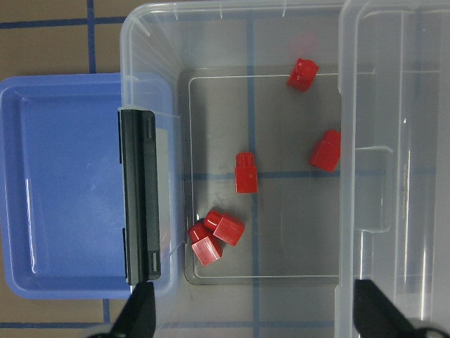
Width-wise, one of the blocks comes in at 3 cm.
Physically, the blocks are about 6 cm in length.
